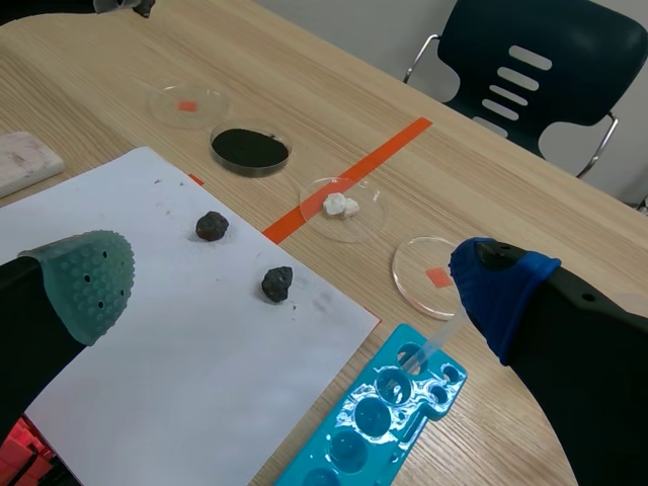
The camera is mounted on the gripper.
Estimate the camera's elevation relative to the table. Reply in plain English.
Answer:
It's 28.4 centimetres up.
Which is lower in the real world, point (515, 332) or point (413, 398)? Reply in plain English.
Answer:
Point (413, 398) is lower.
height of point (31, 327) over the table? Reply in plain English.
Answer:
Its height is 20.2 centimetres.
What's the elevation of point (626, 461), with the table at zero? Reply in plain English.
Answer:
It's 22.1 centimetres up.
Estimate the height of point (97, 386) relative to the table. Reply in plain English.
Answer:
It's 0.0 centimetres up.
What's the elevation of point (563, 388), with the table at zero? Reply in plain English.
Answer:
Its height is 21.6 centimetres.
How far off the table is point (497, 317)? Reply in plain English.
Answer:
Its height is 21.0 centimetres.
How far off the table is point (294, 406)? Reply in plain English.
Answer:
Its height is 0.0 centimetres.
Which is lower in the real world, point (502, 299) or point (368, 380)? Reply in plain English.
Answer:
Point (368, 380) is lower.
